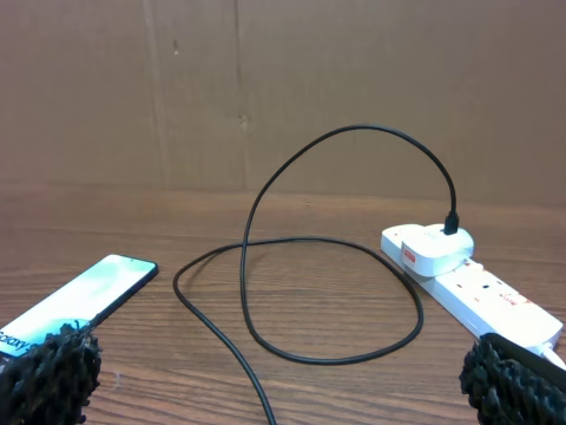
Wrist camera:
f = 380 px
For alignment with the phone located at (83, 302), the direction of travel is left.
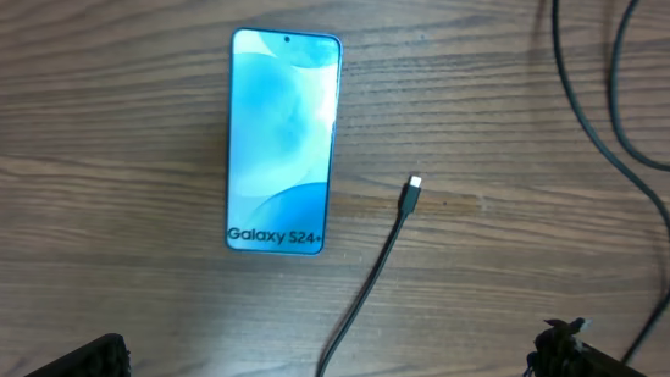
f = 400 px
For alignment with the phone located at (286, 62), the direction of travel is left.
